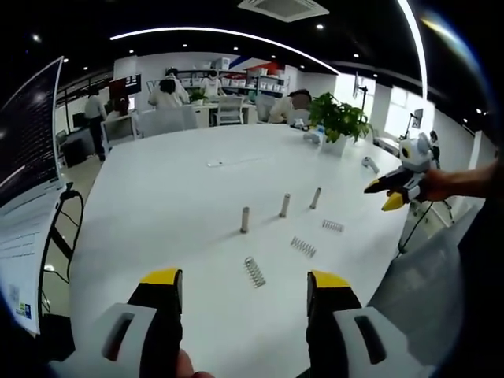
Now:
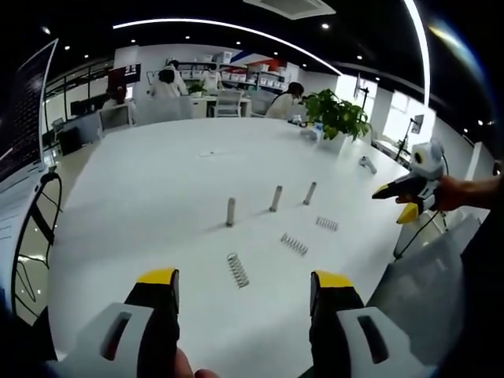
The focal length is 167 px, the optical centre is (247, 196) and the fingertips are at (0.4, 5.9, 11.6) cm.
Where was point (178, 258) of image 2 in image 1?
[192, 265]
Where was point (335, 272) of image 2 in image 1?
[332, 272]
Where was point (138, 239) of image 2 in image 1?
[155, 249]
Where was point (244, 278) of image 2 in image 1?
[260, 279]
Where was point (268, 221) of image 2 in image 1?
[279, 226]
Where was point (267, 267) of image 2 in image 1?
[280, 268]
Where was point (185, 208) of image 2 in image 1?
[199, 218]
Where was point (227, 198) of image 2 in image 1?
[242, 207]
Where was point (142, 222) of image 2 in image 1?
[157, 233]
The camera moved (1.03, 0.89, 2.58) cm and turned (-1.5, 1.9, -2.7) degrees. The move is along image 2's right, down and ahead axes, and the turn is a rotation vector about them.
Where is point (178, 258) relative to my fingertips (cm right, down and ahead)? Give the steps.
In image 1: (192, 265)
Lens distortion: too large to triangulate
Depth ~ 22.8 cm
Right of the camera ~ -10.7 cm
Down from the camera ~ 9.6 cm
From the fingertips = (right, down, depth) - fingertips = (-10.7, 9.6, 22.8) - (0.4, 5.9, 11.6) = (-11.1, 3.7, 11.2) cm
Between the fingers? no
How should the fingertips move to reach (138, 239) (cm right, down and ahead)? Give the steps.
In image 1: (155, 249)
Lens distortion: too large to triangulate
Depth ~ 23.9 cm
Right of the camera ~ -19.0 cm
Down from the camera ~ 7.5 cm
From the fingertips = (right, down, depth) - fingertips = (-19.0, 7.5, 23.9) - (0.4, 5.9, 11.6) = (-19.4, 1.6, 12.3) cm
Between the fingers? no
